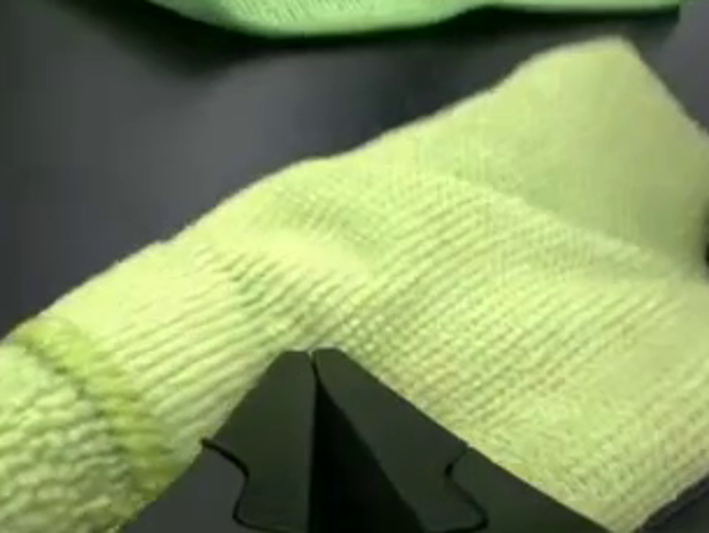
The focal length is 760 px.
(1) Work out how much farther the spot at pixel [668, 47] lies from the camera than the spot at pixel [528, 80] does. Give it in millimetres. A rough figure will do. Number only.
Solution: 72
(2) Please report the distance between the lens and the spot at pixel [352, 178]. Give it in millimetres. A rough figure will do. Number only.
Solution: 128
(3) Any idea how far the spot at pixel [249, 459] is from the spot at pixel [382, 327]? Give it in millimetres. A rough figure will do. Number only.
Solution: 47
(4) Determine the distance from the spot at pixel [605, 266] to the spot at pixel [528, 80]. Give it in millimetres. A rough figure will do. Number only.
Solution: 42
(5) What's the distance between the spot at pixel [668, 47] and the spot at pixel [552, 485]? Give it in millimetres. A rough figure will do. Number only.
Solution: 159
